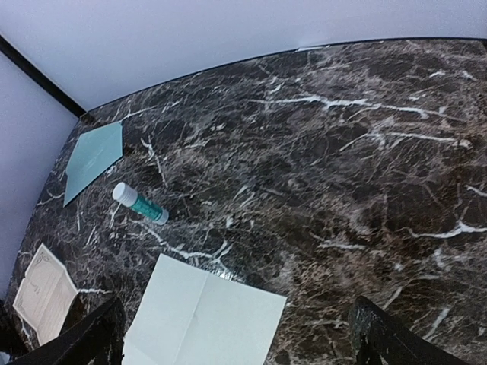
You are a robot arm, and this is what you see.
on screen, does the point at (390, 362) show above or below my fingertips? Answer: Below.
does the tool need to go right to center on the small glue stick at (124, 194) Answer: No.
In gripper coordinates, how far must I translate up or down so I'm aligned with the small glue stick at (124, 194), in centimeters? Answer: Down 5.3 cm.
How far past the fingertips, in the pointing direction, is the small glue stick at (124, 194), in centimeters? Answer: 19.9 cm.
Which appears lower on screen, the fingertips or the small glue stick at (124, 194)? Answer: The fingertips.
